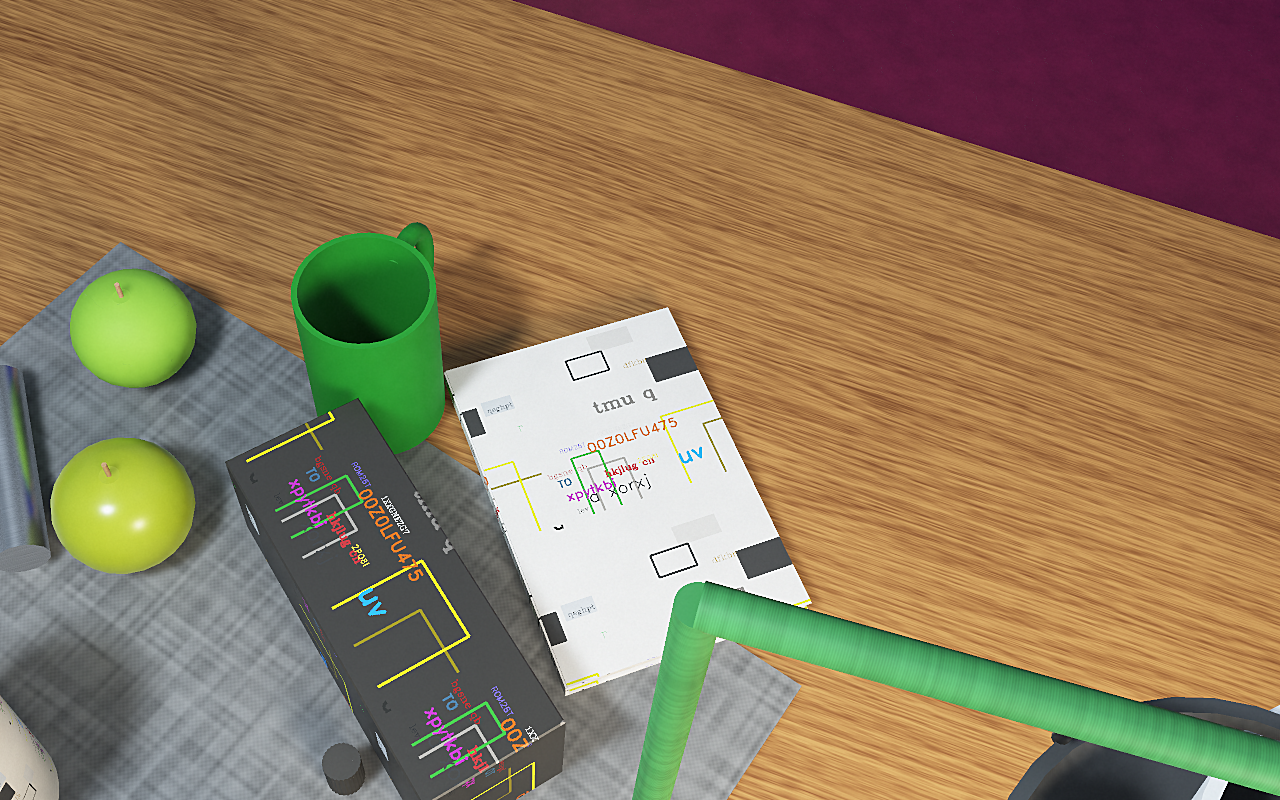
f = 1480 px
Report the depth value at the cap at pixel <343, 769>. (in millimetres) 680
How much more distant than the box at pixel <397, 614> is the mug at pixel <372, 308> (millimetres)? 121
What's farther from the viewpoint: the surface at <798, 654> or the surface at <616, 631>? surface at <616, 631>
